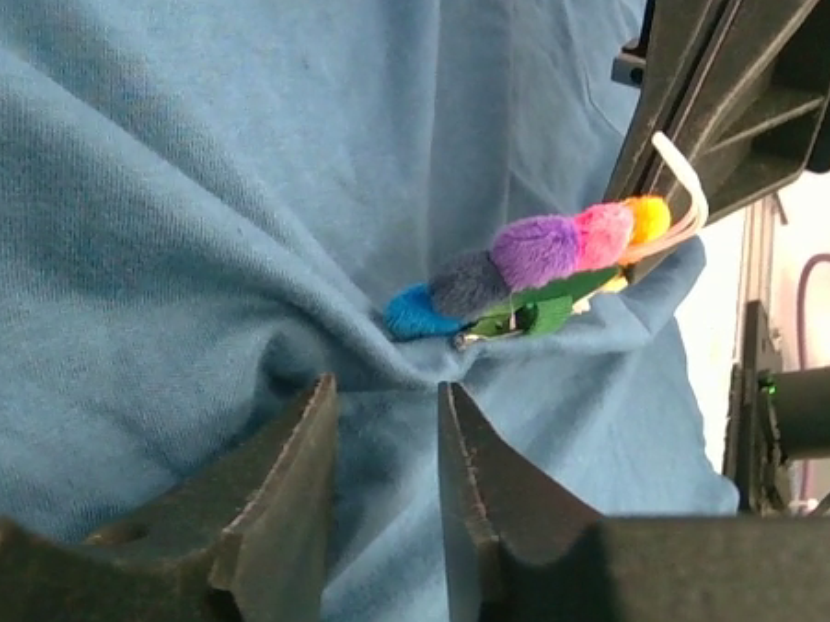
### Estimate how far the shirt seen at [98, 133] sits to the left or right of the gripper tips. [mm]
49 millimeters left

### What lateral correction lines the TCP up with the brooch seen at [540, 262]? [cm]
3.2 centimeters right

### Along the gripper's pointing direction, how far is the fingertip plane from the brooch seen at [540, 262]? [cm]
2.1 centimeters

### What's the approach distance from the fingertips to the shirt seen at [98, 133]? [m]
0.023 meters

